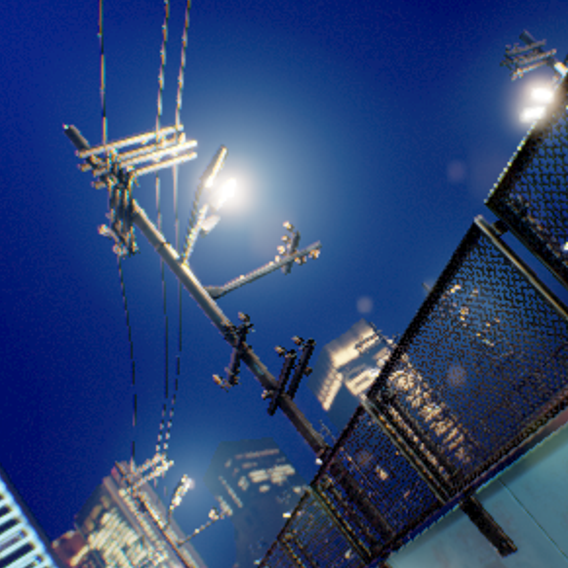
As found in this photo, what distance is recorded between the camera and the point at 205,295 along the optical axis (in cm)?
992

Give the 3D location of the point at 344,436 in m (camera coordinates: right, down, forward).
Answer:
(0.65, 1.55, 6.17)

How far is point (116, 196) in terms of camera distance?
10.4 metres

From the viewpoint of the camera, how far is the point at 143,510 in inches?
934

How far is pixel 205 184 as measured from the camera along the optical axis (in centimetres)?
1048

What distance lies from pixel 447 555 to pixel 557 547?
5.34 ft

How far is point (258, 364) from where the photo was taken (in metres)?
9.37

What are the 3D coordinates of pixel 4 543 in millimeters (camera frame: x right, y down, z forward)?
(-33592, 32894, 83593)

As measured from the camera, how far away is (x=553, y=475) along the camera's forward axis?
403cm

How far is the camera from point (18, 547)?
83482 millimetres

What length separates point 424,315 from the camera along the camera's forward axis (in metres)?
4.32

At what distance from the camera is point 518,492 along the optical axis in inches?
175

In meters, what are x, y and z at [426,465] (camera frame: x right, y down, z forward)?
(1.24, 1.56, 5.09)
